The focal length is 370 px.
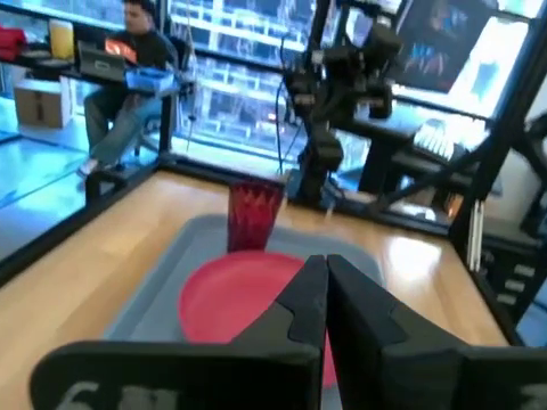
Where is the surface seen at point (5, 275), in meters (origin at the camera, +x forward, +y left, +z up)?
(0.470, 0.335, -0.088)

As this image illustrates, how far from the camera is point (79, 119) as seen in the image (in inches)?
136.31

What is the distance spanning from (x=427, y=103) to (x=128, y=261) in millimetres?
3327

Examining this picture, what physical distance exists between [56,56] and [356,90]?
2128mm

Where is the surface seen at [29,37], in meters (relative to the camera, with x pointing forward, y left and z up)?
(2.278, 1.471, 1.013)

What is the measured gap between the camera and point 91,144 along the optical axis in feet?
8.869

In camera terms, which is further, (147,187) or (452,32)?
(452,32)

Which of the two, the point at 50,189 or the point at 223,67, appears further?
the point at 223,67

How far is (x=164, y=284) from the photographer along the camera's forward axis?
0.533 m

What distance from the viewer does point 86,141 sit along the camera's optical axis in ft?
10.576

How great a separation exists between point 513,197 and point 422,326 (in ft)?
12.641

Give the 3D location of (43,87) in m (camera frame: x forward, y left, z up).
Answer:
(3.111, 1.891, 0.973)

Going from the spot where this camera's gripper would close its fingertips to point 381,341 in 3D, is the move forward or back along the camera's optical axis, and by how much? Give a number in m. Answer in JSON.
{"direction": "back", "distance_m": 0.050}

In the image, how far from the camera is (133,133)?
101.57 inches

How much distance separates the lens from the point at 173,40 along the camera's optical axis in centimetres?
283.1

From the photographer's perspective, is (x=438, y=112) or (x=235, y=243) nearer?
(x=235, y=243)

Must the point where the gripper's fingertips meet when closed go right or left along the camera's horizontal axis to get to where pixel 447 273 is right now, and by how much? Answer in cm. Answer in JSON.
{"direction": "right", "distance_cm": 33.7}

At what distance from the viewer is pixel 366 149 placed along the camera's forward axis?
50.30 inches

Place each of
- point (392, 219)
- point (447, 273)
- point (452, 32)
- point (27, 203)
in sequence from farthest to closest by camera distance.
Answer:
point (27, 203)
point (452, 32)
point (392, 219)
point (447, 273)

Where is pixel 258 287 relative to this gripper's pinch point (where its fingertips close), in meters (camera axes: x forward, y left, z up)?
(0.446, 0.037, -0.104)

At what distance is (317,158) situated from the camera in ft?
2.650

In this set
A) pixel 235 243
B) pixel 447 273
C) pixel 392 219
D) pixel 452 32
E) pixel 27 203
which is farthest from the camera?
pixel 27 203

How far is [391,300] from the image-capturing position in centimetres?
7.5

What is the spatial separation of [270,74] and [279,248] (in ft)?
9.717

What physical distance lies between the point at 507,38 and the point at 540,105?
0.717 meters

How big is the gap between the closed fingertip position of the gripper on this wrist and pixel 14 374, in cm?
40.5

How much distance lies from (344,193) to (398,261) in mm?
284
